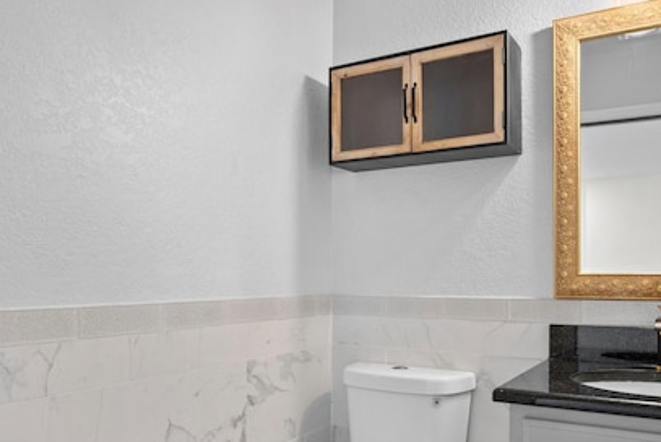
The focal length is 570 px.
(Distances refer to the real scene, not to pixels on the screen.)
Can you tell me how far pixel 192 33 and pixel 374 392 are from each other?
1.23m

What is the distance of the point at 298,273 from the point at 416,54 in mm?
855

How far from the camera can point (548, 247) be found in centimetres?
178

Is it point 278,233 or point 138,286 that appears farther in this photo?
point 278,233

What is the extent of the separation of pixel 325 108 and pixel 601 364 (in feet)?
4.48

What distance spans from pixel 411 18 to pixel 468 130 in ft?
1.91

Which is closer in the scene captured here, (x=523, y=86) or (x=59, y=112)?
(x=59, y=112)

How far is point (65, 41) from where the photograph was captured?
1.43 meters

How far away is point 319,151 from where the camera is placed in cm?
222

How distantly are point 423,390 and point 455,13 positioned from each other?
1304 millimetres

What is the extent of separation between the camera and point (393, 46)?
7.15 ft

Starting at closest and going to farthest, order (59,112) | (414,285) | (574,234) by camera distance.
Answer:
1. (59,112)
2. (574,234)
3. (414,285)

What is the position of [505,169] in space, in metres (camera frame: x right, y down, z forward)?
(0.59, -0.17, 1.88)

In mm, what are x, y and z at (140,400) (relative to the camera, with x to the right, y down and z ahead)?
(-493, 471, 1514)

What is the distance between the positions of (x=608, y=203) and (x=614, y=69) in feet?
1.36

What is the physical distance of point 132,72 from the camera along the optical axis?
1.58 meters

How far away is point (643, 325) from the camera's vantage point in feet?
5.23

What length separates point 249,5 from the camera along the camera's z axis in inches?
77.1

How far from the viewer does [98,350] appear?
144cm

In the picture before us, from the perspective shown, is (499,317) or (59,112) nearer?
(59,112)

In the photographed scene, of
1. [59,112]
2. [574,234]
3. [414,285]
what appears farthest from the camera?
[414,285]

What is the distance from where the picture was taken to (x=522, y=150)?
72.9 inches

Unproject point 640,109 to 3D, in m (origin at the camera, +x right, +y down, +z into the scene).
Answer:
(0.94, -0.34, 1.68)
